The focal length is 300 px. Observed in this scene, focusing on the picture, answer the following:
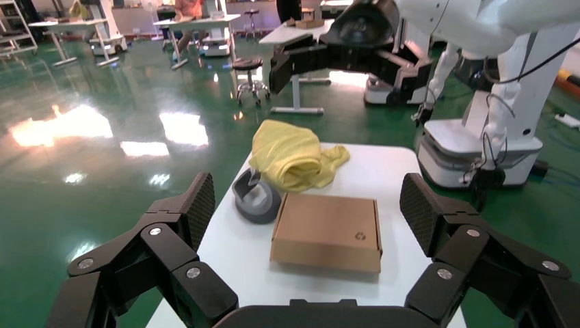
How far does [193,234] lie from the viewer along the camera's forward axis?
0.13 metres

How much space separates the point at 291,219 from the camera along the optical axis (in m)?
0.58

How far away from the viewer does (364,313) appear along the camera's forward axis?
71 millimetres

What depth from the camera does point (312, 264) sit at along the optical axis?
0.56 m

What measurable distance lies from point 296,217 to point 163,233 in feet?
1.59

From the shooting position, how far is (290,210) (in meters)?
0.60

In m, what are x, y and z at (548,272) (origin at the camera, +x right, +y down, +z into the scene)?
(0.077, 0.032, 0.088)

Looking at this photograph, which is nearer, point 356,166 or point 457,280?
point 457,280

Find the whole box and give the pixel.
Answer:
(328, 230)

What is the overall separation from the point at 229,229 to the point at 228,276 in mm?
118

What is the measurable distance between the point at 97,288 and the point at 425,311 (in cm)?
8.7

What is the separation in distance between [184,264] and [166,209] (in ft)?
0.13

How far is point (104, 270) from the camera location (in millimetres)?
91

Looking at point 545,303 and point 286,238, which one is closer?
point 545,303

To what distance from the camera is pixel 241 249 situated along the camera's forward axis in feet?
2.03

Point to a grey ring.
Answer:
(255,197)

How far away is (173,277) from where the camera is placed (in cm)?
8.6

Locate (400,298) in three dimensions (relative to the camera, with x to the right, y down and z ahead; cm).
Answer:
(20.2, 24.1, 54.5)
